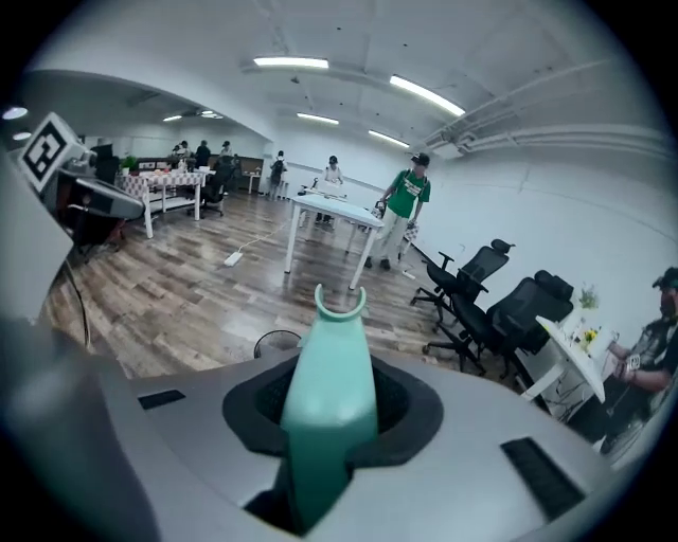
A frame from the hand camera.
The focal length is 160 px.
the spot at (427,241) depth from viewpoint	3.96 m.
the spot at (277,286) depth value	1.37 m.
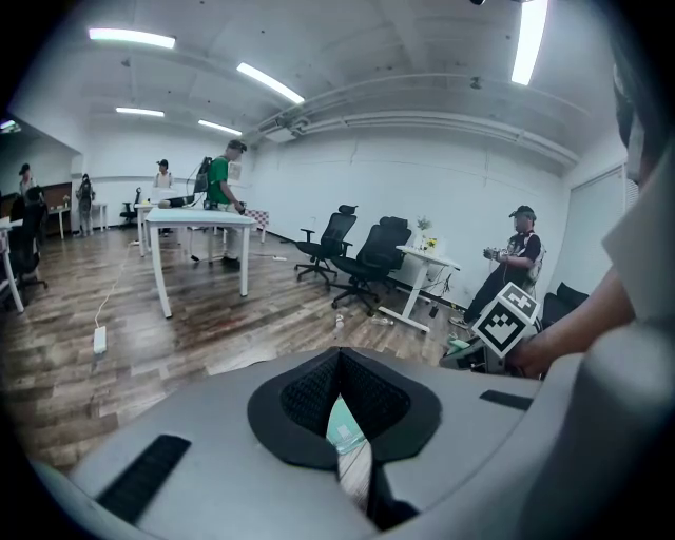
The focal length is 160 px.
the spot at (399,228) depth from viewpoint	2.05 m.
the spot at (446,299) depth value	2.29 m.
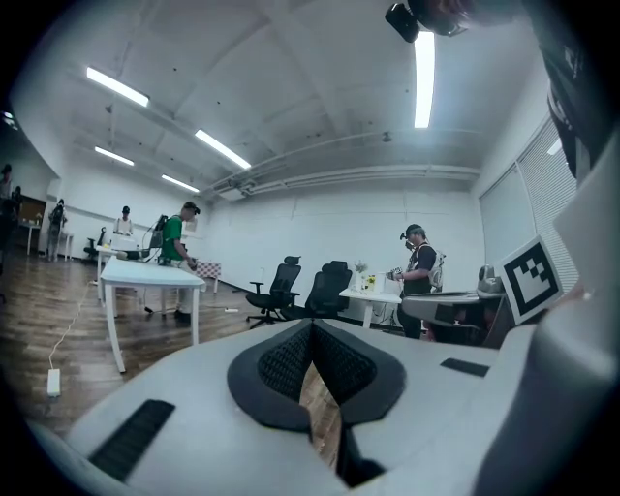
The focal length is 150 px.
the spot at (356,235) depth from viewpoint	2.69 m.
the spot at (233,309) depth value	2.32 m.
